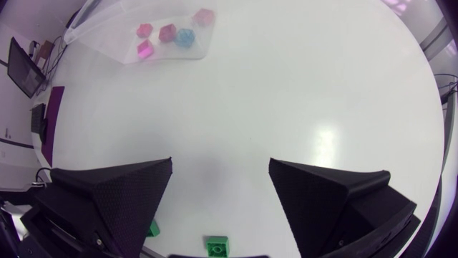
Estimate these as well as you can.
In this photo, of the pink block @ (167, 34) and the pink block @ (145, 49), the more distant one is the pink block @ (145, 49).
